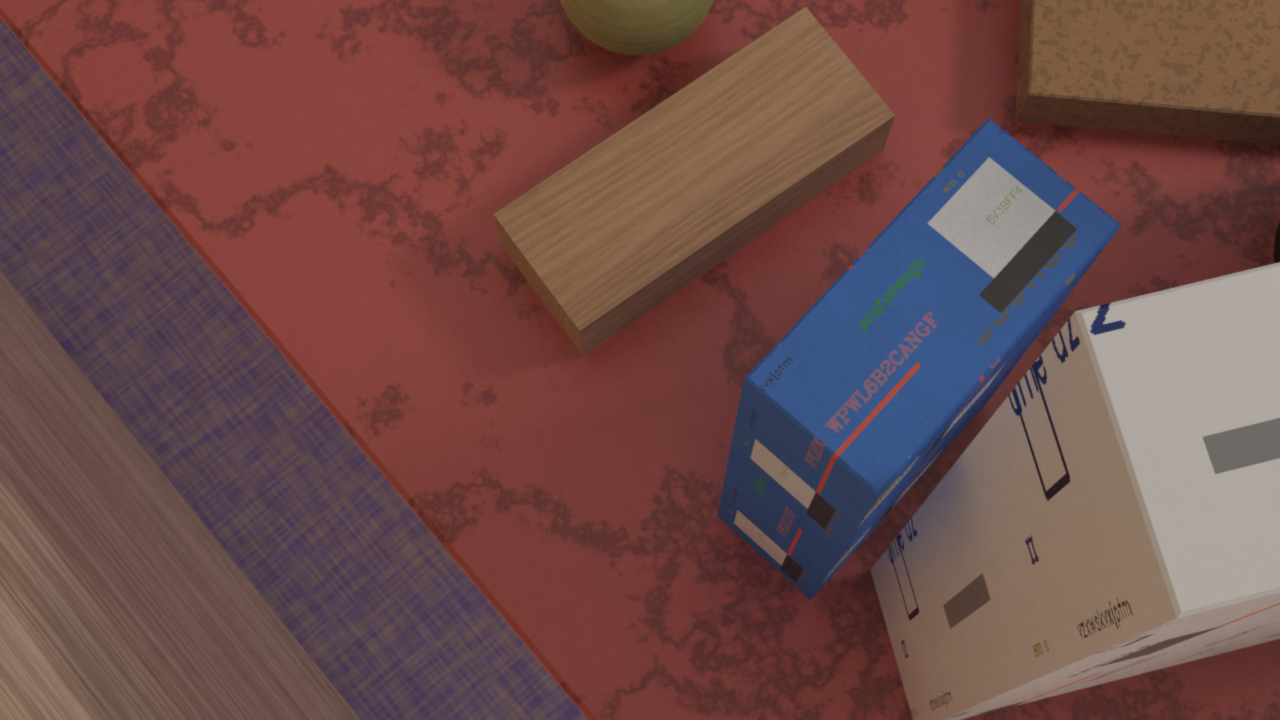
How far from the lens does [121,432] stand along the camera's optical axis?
1250 millimetres

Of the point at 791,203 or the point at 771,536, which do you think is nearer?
the point at 771,536

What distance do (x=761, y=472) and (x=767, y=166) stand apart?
0.469 feet

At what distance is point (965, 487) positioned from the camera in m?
0.403

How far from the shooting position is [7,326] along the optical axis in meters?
1.099

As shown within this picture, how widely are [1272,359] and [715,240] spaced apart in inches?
11.61

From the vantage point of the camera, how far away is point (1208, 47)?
23.29 inches

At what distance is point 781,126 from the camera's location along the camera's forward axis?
577 mm

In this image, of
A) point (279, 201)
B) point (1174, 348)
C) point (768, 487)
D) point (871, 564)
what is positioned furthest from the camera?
point (279, 201)

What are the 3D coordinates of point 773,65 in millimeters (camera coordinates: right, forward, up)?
(46, 583, 101)

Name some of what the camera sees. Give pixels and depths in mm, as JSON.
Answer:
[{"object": "block", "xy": [694, 180], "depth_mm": 572}]

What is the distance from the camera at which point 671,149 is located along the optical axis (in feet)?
1.886

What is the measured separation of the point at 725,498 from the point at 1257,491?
0.870ft

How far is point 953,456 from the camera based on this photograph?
0.577 m

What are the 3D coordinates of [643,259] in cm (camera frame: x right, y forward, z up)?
(0.1, 56.4, 3.3)

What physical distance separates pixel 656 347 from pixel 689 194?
0.181ft

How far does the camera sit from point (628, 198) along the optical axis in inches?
22.44

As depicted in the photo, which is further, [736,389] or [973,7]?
[973,7]
